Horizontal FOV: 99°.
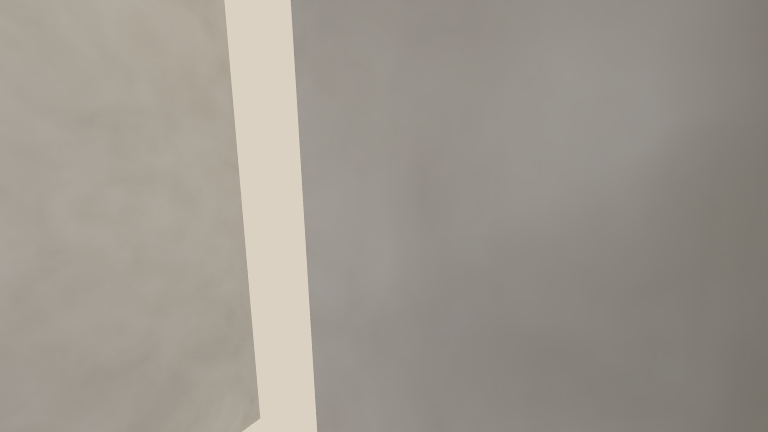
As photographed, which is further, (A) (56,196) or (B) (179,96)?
(B) (179,96)

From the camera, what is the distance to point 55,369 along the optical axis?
145.0 centimetres

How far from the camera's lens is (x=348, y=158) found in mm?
607

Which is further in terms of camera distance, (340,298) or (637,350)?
(340,298)

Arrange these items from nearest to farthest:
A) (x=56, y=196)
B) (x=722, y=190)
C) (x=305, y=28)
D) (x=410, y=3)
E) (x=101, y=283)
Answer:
(x=722, y=190)
(x=410, y=3)
(x=305, y=28)
(x=56, y=196)
(x=101, y=283)

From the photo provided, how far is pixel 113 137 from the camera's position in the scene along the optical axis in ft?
5.19

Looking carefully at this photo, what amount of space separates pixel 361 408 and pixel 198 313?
1.68 m

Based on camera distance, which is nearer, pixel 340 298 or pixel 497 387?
pixel 497 387

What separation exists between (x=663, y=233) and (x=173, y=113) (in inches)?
83.55

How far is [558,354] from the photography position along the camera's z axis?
1.471 ft

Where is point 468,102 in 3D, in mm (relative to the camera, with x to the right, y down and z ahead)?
(121, -163, 473)

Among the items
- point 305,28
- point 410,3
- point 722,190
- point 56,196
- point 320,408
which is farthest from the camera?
point 56,196

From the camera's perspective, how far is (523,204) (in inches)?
17.68

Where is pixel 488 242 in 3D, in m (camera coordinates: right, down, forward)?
(0.153, 0.039, 0.482)

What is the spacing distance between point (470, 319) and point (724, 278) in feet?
0.97

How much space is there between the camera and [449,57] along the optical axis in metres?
0.48

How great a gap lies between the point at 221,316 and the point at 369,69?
6.652ft

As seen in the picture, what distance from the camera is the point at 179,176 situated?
1.84 metres

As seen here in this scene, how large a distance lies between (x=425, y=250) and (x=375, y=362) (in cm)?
25.7

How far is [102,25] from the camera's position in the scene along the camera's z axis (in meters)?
1.53

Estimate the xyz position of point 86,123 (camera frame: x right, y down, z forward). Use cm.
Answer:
(-135.3, -42.1, 149.7)

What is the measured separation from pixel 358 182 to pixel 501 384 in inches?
15.80

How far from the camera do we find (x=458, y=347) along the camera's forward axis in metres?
0.53
